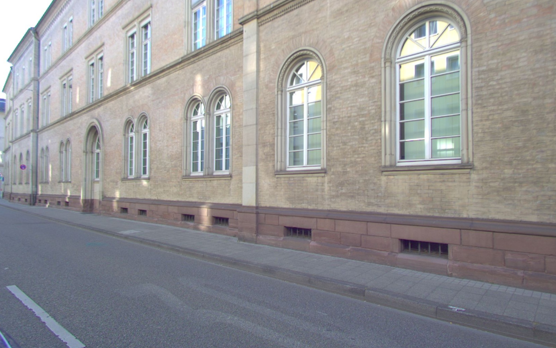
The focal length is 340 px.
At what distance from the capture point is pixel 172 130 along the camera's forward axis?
1260 cm

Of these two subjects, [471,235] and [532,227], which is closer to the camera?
[532,227]

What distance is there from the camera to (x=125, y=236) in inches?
415

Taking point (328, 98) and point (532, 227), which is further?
point (328, 98)

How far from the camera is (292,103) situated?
877cm

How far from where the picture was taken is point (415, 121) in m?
6.77

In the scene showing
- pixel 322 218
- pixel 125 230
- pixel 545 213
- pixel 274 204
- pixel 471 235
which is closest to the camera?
pixel 545 213

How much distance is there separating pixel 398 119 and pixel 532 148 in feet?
7.19

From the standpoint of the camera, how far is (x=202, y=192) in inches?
440

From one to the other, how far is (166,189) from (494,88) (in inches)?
427

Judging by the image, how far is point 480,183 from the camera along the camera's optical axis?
17.6 feet

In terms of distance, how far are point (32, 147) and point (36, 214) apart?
10436 millimetres

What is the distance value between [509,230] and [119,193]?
15368 millimetres

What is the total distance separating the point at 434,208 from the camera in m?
5.84

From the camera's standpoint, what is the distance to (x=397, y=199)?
6.31m

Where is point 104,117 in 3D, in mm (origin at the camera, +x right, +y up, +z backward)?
(-9007, 2823, -17423)

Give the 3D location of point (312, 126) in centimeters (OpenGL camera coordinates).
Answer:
(87, 117, -853)

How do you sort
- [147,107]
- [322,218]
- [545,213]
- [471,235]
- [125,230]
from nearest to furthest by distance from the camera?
[545,213], [471,235], [322,218], [125,230], [147,107]

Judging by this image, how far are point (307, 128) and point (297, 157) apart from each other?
1029 millimetres

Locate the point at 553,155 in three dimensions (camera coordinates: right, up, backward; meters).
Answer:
(3.86, 0.25, -4.76)

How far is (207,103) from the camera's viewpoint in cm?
1109

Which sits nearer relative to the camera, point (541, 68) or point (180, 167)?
point (541, 68)

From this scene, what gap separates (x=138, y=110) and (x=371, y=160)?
37.5ft
